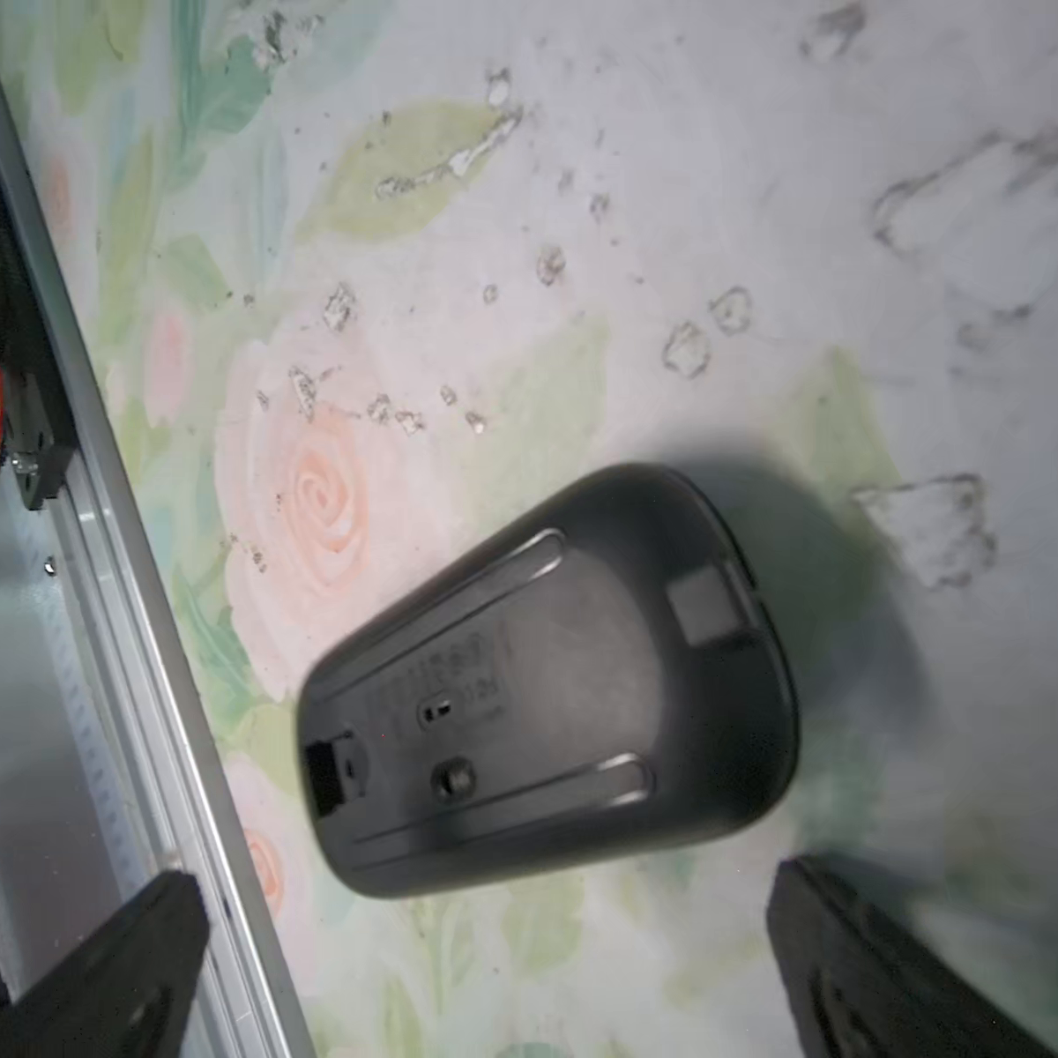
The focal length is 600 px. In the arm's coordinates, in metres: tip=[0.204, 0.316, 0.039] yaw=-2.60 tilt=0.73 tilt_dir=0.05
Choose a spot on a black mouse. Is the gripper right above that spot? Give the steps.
Black mouse: pixel (553, 686)
Going straight down, the gripper lands at: (504, 857)
Error right in the image ≈ 0.010 m
Error up in the image ≈ 0.031 m
Image right, in the arm's axes = (cos(yaw), sin(yaw)) = (cos(-2.60), sin(-2.60)) = (-0.857, -0.516)
Image up, in the arm's axes = (-sin(yaw), cos(yaw)) = (0.516, -0.857)
Move = error right × image right + error up × image up = 0.010 × (-0.857, -0.516) + 0.031 × (0.516, -0.857) = (0.007, -0.032) m
Target = tip + move = (0.204, 0.316) + (0.007, -0.032) = (0.211, 0.284) m
Distance to move = √(0.007² + (-0.032)²) = 0.033 m
Lined up (within 0.02 m)? 0.033 ≥ 0.02, so no
